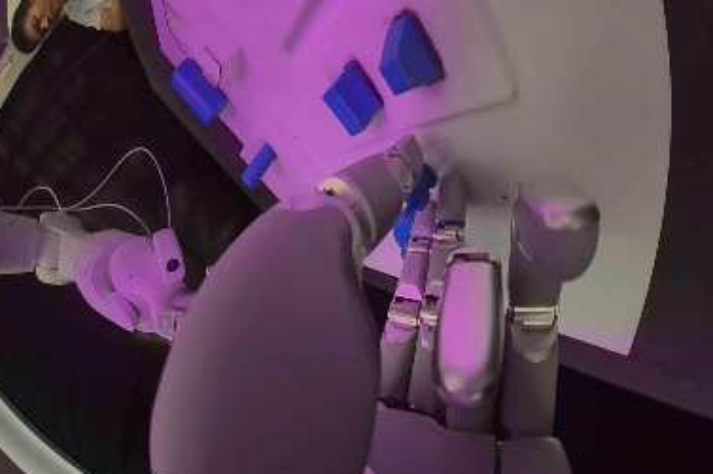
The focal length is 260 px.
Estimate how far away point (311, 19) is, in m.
0.104
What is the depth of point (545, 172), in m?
0.087
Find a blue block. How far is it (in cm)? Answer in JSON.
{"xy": [352, 97], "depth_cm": 10.2}
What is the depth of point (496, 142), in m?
0.093
